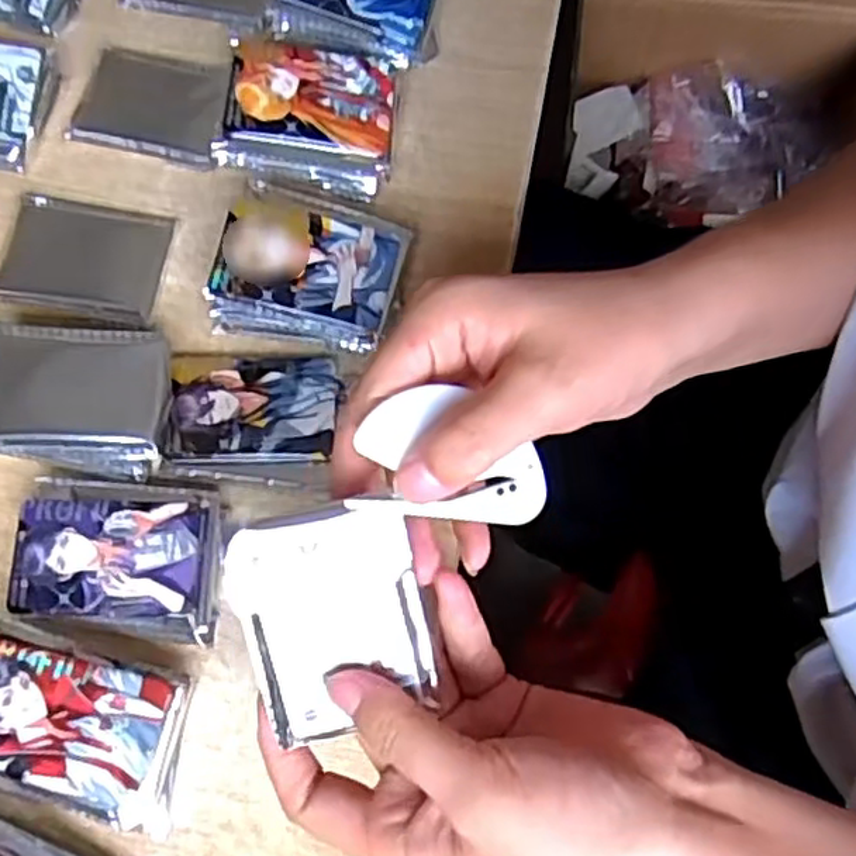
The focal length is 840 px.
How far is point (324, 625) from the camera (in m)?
0.30
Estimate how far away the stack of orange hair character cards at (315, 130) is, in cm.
44.9
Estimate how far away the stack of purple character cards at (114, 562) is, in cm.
39.6
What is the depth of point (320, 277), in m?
0.40
